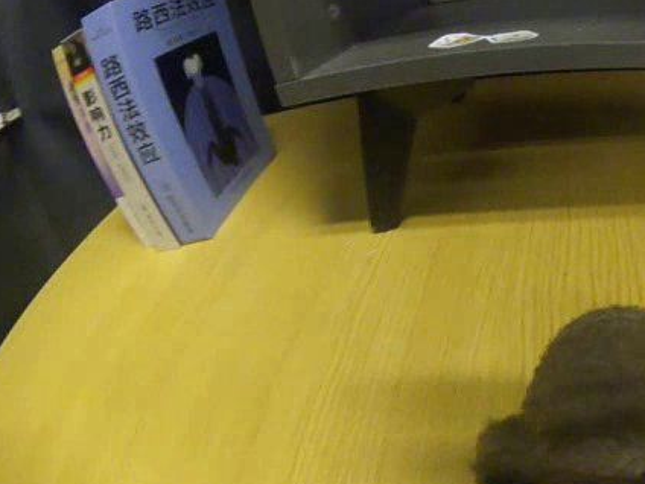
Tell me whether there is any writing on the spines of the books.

Yes, there is writing on the spines of the books.

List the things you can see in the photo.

In view are some upright books, a yellow wooden surface, part of a dark grey piece of furniture with a leg, and a dark fuzzy object.

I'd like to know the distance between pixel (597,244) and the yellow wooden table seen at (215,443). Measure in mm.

It comes to 240 mm.

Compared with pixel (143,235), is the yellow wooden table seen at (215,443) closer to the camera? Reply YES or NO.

YES.

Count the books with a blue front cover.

There is one book with a blue front cover.

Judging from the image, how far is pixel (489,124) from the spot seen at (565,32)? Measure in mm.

Estimated: 222 mm.

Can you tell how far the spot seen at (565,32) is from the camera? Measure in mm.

Around 205 mm.

